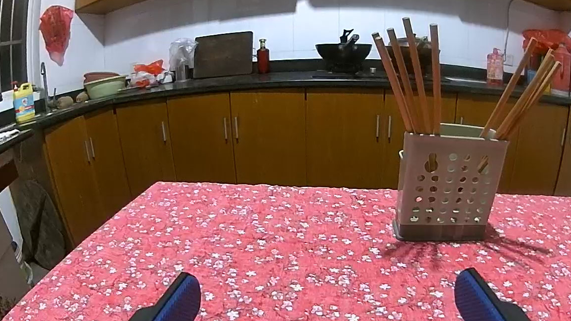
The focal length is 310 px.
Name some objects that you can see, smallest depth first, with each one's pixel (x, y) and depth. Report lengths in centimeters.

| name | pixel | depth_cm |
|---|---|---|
| brown wooden chopstick | [410, 104] | 31.2 |
| black wok | [347, 56] | 152.8 |
| pink plastic bottle | [495, 59] | 173.4 |
| clear plastic bag | [182, 50] | 175.0 |
| red sauce bottle | [263, 53] | 180.1 |
| red plastic bag | [155, 68] | 181.5 |
| dark cutting board | [230, 54] | 181.9 |

